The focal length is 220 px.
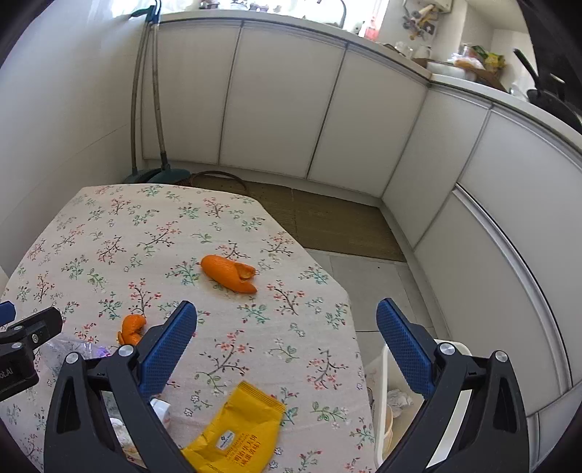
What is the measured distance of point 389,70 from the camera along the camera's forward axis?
25.13 inches

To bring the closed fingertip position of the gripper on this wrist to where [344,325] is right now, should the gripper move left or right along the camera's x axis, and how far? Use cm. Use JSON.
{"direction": "right", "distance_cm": 8.1}

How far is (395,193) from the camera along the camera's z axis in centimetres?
94.9

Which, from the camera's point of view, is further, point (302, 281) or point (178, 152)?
point (178, 152)

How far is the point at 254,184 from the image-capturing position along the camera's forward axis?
1.024 meters

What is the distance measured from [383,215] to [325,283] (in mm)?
890

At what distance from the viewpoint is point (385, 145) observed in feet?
2.874

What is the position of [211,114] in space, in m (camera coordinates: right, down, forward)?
(-0.306, -0.514, 0.771)

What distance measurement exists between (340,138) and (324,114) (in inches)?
5.09

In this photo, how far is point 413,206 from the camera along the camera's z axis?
2.653 feet

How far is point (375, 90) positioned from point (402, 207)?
1.695ft

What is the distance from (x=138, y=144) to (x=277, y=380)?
106.8 cm

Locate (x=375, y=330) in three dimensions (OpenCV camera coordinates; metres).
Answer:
(0.265, 0.269, 0.595)

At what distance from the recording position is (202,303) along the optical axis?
0.885ft

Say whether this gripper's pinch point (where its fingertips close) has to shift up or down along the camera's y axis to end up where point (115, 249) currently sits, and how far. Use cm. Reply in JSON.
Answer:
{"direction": "up", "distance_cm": 2.2}

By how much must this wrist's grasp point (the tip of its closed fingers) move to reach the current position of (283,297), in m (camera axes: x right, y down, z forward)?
(-0.005, 0.044, 0.179)

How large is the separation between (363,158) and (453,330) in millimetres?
787

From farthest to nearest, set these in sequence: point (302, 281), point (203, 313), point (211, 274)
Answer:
1. point (302, 281)
2. point (211, 274)
3. point (203, 313)

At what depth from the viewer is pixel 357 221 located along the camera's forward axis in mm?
1000

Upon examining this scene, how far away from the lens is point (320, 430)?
179mm

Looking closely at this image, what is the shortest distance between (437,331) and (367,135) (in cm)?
82.2

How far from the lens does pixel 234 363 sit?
224mm

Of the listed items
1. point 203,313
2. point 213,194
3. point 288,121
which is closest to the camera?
point 203,313

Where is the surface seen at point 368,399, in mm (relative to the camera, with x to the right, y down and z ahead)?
(103, 200, 216)

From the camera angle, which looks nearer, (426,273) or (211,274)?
(211,274)

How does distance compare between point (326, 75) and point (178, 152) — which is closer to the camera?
point (326, 75)

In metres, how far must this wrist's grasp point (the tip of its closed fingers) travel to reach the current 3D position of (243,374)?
0.151
